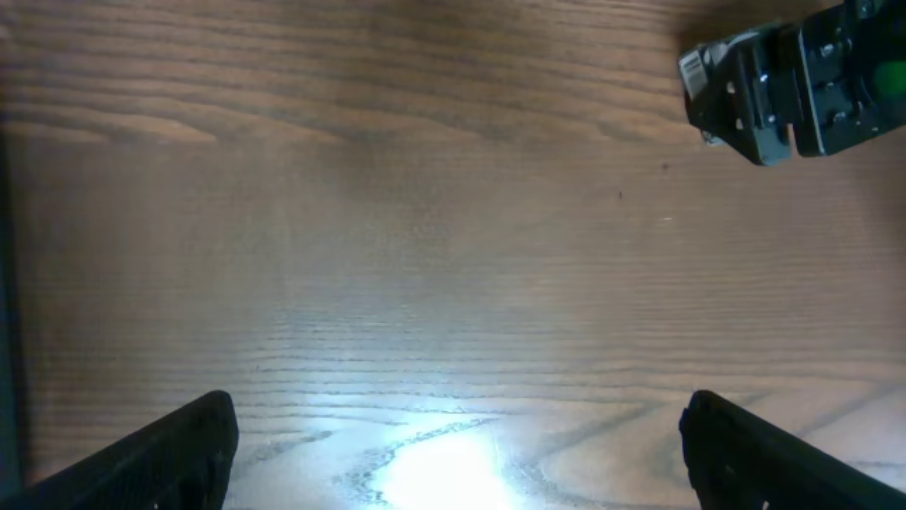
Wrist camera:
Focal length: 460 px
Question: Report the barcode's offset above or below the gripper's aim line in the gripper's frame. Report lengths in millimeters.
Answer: 49 up

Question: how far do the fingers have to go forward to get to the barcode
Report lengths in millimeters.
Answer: 249

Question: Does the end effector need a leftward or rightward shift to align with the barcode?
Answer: right

